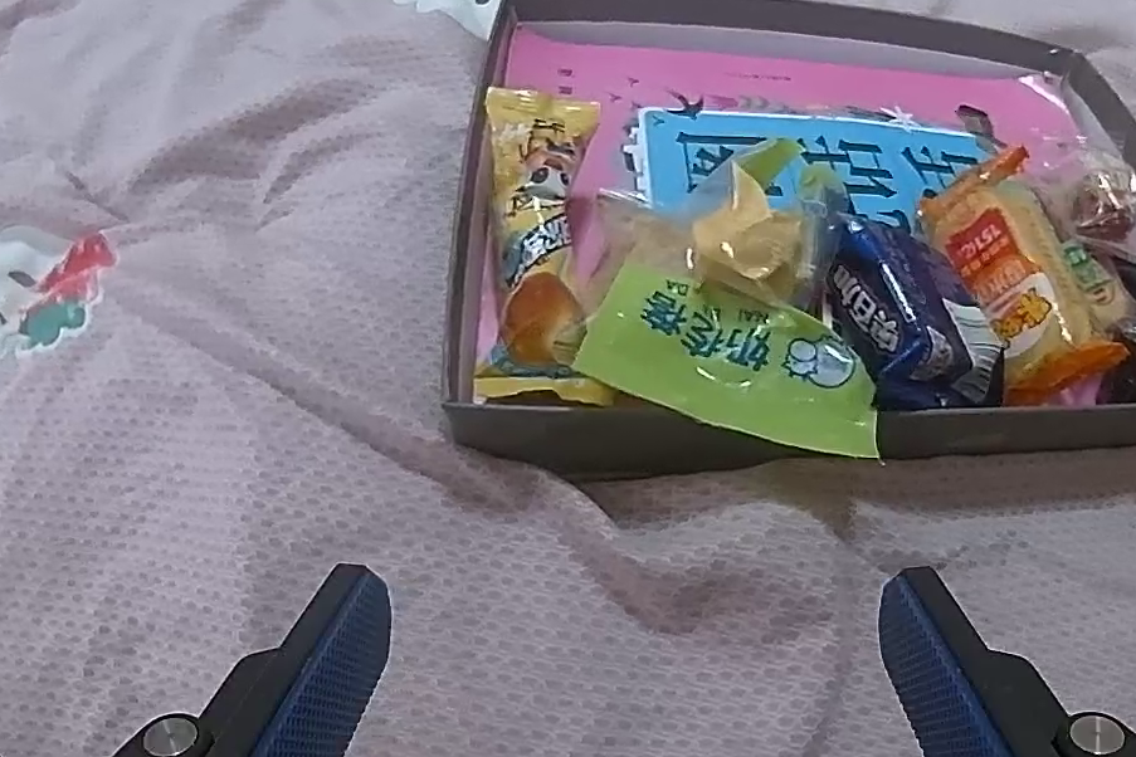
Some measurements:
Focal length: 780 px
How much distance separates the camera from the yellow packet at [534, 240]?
22.5 centimeters
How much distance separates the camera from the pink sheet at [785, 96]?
33.5 centimeters
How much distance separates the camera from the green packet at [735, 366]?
20.1 centimeters
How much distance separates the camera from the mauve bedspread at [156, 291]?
23.6 centimeters
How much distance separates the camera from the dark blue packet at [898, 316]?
20.3 centimeters
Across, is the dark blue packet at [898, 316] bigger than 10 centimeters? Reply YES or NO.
NO
